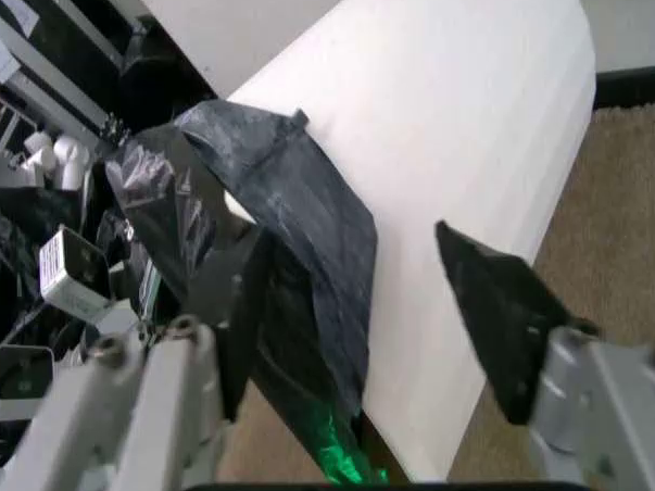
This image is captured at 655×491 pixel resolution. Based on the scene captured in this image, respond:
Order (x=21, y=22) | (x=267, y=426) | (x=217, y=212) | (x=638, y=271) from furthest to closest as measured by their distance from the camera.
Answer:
(x=21, y=22)
(x=267, y=426)
(x=638, y=271)
(x=217, y=212)

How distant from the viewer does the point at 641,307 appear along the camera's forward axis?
16.44 inches

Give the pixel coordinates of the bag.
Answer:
[289,234]

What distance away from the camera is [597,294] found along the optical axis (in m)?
0.444

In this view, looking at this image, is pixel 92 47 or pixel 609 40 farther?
pixel 92 47

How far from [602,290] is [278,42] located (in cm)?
59.9

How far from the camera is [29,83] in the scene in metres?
0.920

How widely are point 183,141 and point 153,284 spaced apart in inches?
5.85

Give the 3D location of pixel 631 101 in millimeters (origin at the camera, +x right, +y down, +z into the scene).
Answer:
(409, -145, 484)

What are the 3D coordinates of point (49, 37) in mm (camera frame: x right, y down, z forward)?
(-768, -431, 940)

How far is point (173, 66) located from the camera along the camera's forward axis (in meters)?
0.880

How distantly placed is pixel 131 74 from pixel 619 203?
102.1 cm

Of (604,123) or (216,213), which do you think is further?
(604,123)

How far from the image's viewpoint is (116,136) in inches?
43.46

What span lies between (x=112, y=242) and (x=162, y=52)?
1.278 ft

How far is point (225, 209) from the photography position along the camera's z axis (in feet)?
0.468

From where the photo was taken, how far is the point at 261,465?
0.608 metres

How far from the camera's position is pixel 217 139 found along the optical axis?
144mm
